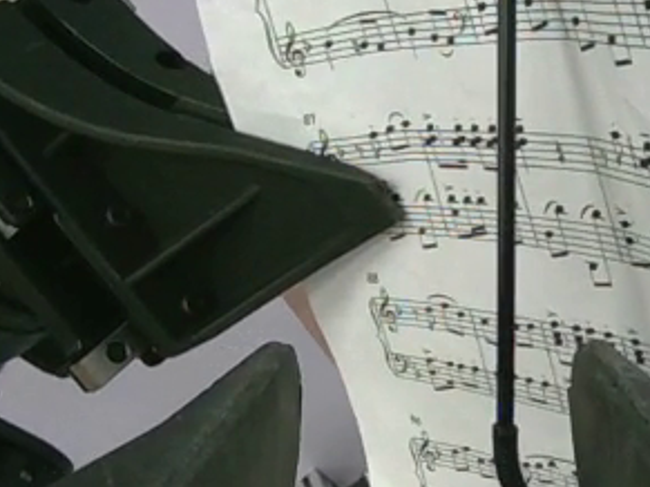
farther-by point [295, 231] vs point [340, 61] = 3 centimeters
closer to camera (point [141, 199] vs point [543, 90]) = Point [543, 90]
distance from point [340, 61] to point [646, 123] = 7 centimeters
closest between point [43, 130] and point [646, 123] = Point [646, 123]
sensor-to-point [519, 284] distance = 19 centimeters
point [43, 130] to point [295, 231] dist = 7 centimeters
